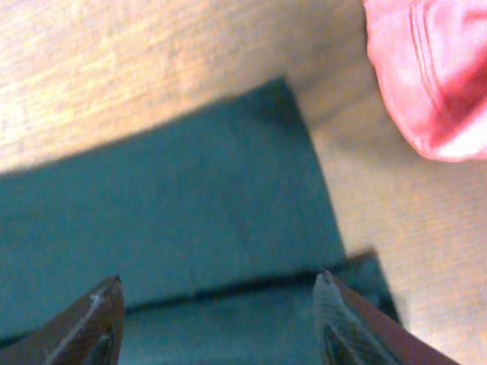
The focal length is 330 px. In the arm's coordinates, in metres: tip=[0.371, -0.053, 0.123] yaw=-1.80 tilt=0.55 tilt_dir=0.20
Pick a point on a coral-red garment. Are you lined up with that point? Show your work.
Coral-red garment: at (457, 50)
Where the gripper would land: (264, 246)
Error right in the picture ~ 0.110 m
Error up in the picture ~ 0.115 m
Picture right, in the arm's axes = (cos(yaw), sin(yaw)) = (cos(-1.80), sin(-1.80)) = (-0.227, -0.974)
Picture up, in the arm's axes = (-sin(yaw), cos(yaw)) = (0.974, -0.227)
Move = error right * picture right + error up * picture up = 0.110 * (-0.227, -0.974) + 0.115 * (0.974, -0.227) = (0.087, -0.133) m
Target = tip + move = (0.371, -0.053) + (0.087, -0.133) = (0.458, -0.186) m
Distance to move = sqrt(0.087**2 + (-0.133)**2) = 0.159 m
Lined up (within 0.02 m)? 0.159 >= 0.02, so no
